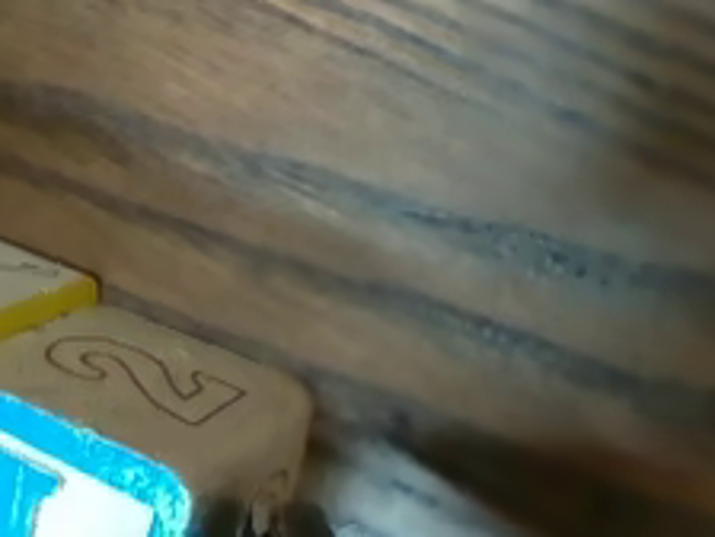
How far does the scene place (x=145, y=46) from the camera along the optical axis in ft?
0.390

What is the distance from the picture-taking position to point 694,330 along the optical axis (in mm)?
105

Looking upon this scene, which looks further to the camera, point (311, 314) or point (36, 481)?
point (311, 314)

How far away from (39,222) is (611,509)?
0.074 m

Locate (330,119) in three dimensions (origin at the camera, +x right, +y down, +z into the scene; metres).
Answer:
(-0.003, -0.016, 0.113)

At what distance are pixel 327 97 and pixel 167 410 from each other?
0.038 meters

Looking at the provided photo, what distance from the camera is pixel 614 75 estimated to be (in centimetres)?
10.3

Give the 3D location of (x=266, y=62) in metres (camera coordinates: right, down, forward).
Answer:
(-0.010, -0.023, 0.114)

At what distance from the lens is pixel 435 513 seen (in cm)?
11.7

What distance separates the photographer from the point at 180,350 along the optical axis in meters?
0.118

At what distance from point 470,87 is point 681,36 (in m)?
0.021

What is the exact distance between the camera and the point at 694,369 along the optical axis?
10.6cm

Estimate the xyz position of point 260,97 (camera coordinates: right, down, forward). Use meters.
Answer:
(-0.011, -0.019, 0.115)

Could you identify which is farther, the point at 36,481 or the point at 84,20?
the point at 84,20

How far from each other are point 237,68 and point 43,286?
0.034m

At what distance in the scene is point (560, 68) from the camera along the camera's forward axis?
105 millimetres

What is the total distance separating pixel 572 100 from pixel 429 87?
0.015 meters

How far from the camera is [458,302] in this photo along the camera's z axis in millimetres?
112

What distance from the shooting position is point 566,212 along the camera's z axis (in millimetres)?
107

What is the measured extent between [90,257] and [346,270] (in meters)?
0.033
